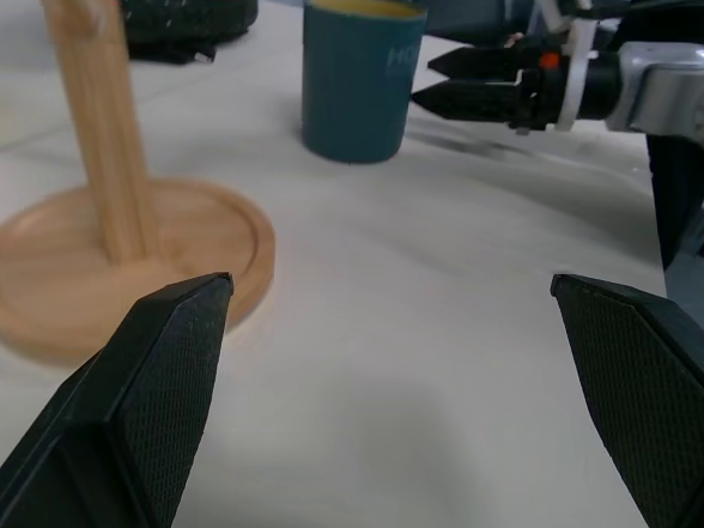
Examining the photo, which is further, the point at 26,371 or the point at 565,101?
the point at 565,101

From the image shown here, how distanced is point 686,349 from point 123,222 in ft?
0.638

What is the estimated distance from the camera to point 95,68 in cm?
15.7

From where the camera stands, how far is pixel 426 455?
16.2 centimetres

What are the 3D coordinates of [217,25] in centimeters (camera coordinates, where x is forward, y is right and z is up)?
(48.0, -13.9, 24.6)

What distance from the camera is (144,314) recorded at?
73 mm

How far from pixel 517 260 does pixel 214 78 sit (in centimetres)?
33.1

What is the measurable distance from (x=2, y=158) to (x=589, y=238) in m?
0.364

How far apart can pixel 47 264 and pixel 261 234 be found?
9.4cm

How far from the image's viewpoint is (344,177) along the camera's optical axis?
31.3cm

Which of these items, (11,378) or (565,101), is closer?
(11,378)

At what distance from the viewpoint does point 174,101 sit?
38.4 centimetres

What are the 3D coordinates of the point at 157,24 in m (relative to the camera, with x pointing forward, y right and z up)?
(0.423, -0.177, 0.218)

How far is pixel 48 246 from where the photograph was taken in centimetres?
21.2

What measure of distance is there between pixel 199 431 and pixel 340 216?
204 millimetres

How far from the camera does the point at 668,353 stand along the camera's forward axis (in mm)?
66

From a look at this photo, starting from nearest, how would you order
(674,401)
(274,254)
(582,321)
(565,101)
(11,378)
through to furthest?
1. (674,401)
2. (582,321)
3. (11,378)
4. (274,254)
5. (565,101)

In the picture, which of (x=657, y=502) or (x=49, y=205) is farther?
(x=49, y=205)

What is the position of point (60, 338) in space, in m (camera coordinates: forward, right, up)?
(0.175, -0.109, -0.028)

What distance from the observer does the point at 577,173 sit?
0.363m

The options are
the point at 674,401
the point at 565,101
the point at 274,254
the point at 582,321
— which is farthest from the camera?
the point at 565,101

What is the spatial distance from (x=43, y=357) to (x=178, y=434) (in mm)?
136

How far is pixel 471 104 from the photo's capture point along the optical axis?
0.335 meters
